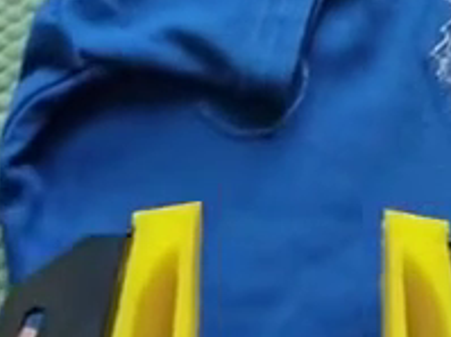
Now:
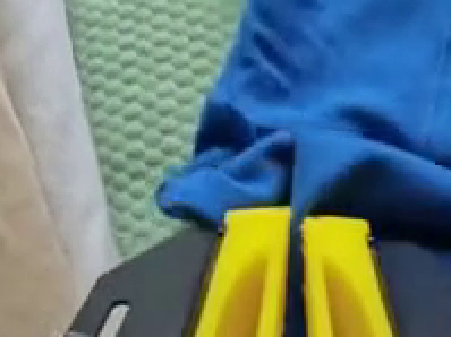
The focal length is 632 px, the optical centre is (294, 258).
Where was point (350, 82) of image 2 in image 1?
[177, 4]
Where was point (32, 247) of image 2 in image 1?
out of view
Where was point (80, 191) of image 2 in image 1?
out of view
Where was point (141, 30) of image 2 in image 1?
out of view
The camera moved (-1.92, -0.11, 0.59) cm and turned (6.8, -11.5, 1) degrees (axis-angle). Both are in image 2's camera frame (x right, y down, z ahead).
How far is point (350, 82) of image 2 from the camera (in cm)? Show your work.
Same point in image 1: (177, 4)
Lens distortion: too large to triangulate
Depth ≈ 22.3 cm
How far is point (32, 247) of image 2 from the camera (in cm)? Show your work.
Same point in image 1: out of view, so can't triangulate
Depth ≈ 15.8 cm
